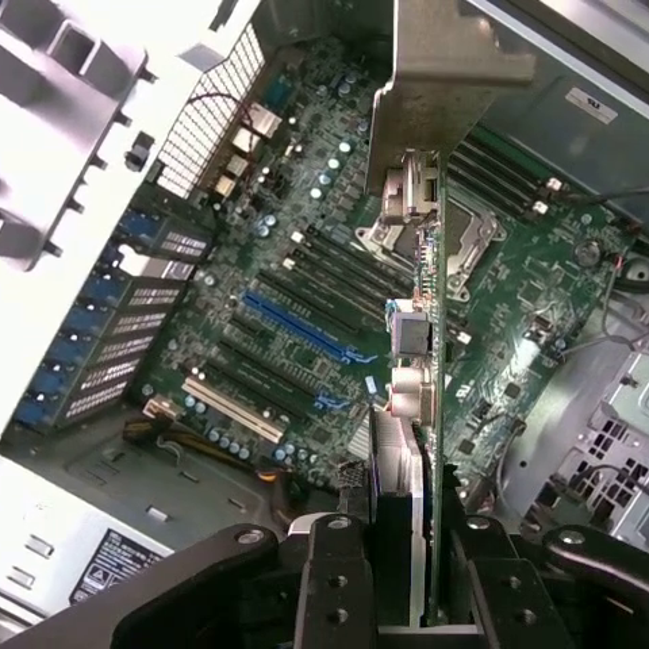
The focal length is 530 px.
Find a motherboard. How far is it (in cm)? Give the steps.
Location: (271, 361)
Opposite edges: (209, 209), (540, 390)
Size in pixels = √((540 − 209)² + (390 − 209)²) = 377 px
True size ≈ 29.9 cm
Depth = focal length × true size ÷ size in pixels = 530 × 29.9 ÷ 377 = 42.0 cm
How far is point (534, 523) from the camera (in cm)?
38.2
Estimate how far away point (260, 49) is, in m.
0.349
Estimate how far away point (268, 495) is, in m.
0.409
